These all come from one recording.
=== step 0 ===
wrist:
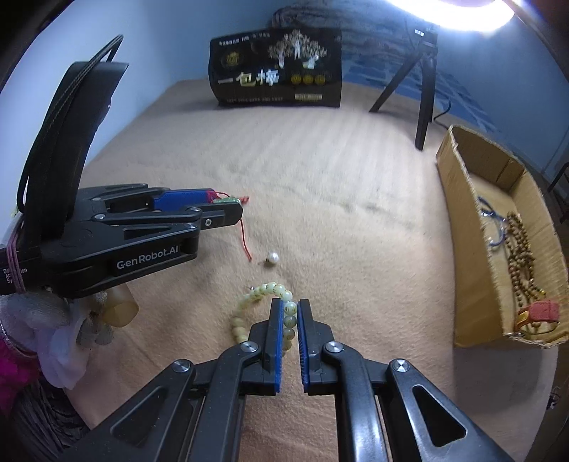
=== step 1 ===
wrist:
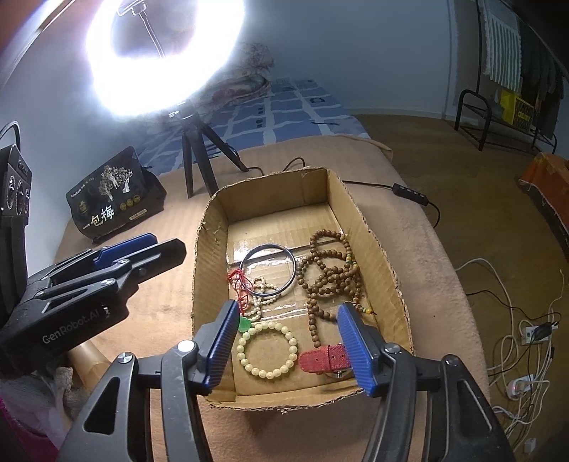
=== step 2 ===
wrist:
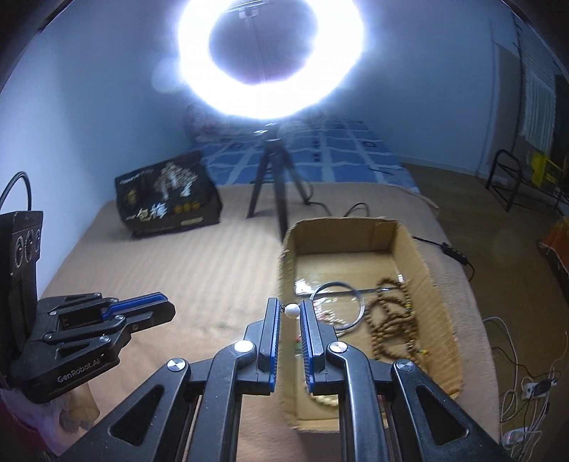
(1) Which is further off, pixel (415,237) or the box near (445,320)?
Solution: Probably pixel (415,237).
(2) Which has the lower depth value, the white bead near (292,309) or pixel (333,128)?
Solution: The white bead near (292,309) is closest.
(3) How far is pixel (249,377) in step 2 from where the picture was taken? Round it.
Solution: It's roughly 7cm from the lens.
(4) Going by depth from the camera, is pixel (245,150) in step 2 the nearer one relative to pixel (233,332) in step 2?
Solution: No
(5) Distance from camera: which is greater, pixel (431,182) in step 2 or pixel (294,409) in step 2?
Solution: Looks like pixel (431,182) in step 2.
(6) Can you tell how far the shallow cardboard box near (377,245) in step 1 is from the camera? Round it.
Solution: Estimated at 19cm.
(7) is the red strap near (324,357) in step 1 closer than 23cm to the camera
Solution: Yes
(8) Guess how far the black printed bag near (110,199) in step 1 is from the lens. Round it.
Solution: The depth is 35cm.
